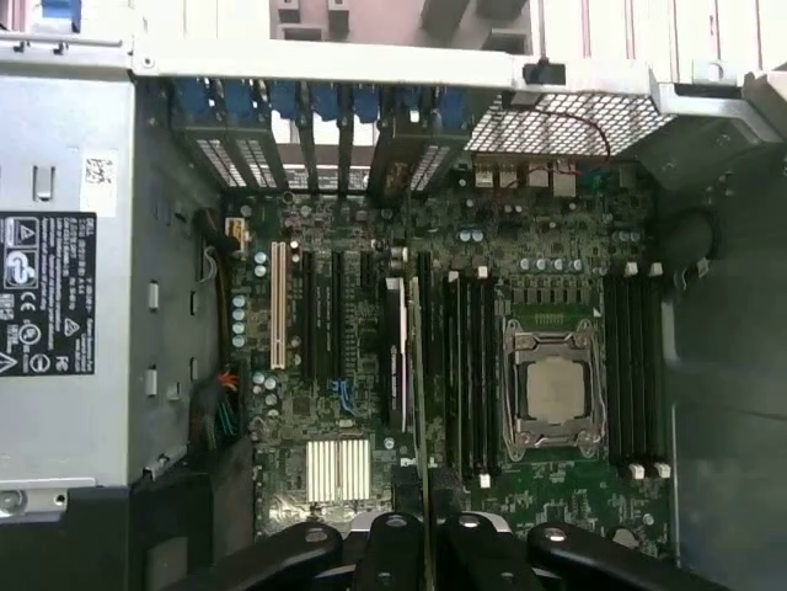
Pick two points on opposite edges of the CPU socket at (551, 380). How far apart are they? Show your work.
Physical size ≈ 8.2 cm
Edge pixels: (549, 333), (554, 446)
Apparent size = √((554 − 549)² + (446 − 333)²) = 113 px
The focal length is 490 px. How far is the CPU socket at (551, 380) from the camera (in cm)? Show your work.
Distance from the camera = focal length × physical size ÷ apparent size = 490 × 8.2 ÷ 113 = 35.6 cm
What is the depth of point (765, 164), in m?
0.270
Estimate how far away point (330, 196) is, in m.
0.350
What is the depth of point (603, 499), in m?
0.358
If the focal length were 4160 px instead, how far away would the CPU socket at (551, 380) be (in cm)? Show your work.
Distance from the camera = focal length × physical size ÷ apparent size = 4160 × 8.2 ÷ 113 = 301.9 cm
